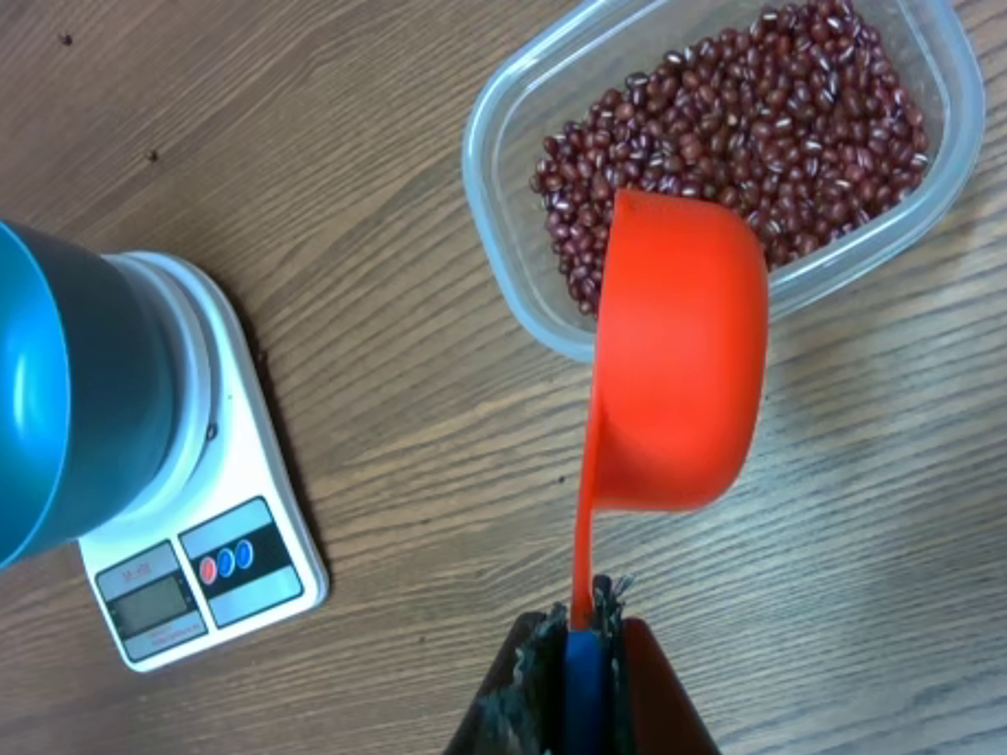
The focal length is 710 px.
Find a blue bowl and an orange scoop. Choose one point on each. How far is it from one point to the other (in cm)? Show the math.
Blue bowl: at (42, 387), depth: about 38.6 cm
Orange scoop: at (681, 332), depth: about 11.8 cm
Difference across the image: about 32.0 cm
Depth difference = 38.6 - 11.8 = 26.8 cm
Straight-line distance = sqrt(difference across the image^2 + depth difference^2) = sqrt(32.0^2 + 26.8^2) = 41.7 cm
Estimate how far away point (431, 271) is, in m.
0.345
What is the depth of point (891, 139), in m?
0.232
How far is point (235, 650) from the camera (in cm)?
39.3
